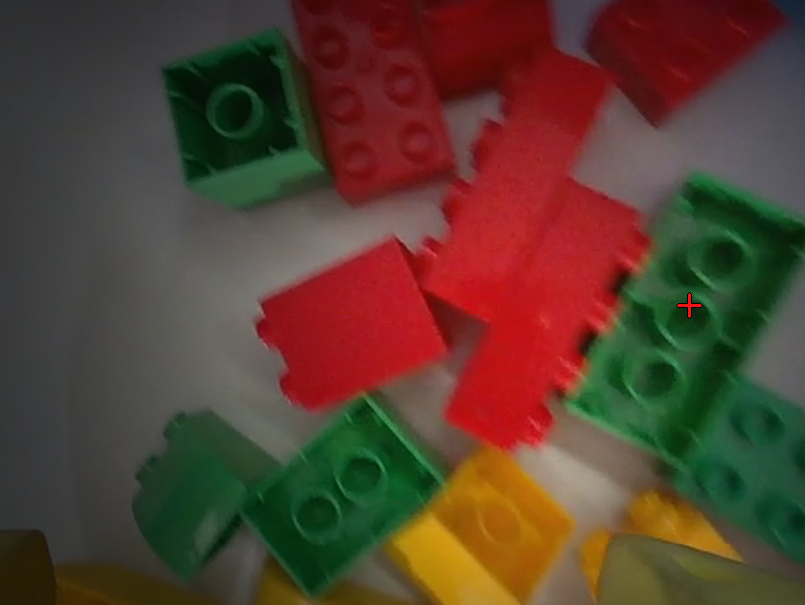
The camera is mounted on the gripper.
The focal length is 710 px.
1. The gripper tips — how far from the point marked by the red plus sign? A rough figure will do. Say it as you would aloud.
Twelve centimetres.
